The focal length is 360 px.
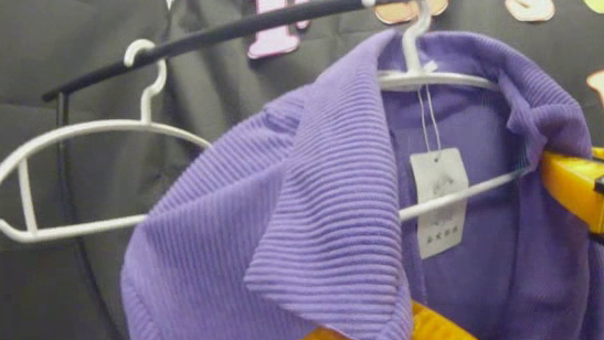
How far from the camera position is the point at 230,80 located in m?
1.149

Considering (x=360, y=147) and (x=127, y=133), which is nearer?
(x=360, y=147)

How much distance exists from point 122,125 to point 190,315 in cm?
21.1

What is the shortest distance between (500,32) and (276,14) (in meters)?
0.901

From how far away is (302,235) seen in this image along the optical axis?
12.4cm

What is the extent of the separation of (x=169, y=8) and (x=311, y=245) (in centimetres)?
150.4

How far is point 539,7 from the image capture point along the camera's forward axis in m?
0.808

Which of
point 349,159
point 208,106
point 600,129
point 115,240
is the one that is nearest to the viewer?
point 349,159

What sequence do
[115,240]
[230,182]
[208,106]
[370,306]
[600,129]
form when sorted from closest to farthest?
[370,306] → [230,182] → [600,129] → [115,240] → [208,106]

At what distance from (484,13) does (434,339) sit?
3.609 feet

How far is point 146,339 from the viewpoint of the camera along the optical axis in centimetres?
14.5

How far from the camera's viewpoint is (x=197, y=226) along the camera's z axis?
6.23 inches

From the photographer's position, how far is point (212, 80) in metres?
1.168

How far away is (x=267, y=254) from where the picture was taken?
0.124m

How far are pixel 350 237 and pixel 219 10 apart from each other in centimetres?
132.6

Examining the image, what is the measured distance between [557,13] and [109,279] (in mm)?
1642

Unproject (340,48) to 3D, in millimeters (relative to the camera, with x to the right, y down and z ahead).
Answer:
(112, -433, 1041)

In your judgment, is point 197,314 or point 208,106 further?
point 208,106

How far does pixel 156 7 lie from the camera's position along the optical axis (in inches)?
47.46

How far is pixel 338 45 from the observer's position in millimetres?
1044

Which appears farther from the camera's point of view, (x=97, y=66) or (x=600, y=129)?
(x=97, y=66)

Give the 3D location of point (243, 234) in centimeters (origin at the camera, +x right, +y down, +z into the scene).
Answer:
(-2.7, 3.4, 15.8)

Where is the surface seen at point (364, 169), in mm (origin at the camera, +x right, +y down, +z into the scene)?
(23, 0, 128)
